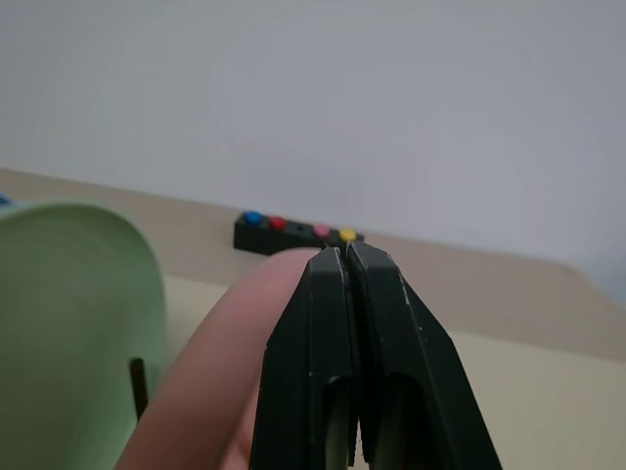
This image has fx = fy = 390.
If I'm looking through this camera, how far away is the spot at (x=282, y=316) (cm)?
6.9
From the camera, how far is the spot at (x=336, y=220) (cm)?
62.3
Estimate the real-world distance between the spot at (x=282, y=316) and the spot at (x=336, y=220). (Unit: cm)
55.7
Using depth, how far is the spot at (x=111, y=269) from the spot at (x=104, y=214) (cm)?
3.4
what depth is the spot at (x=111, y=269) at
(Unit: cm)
19.5
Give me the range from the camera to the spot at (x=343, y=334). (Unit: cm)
6.3
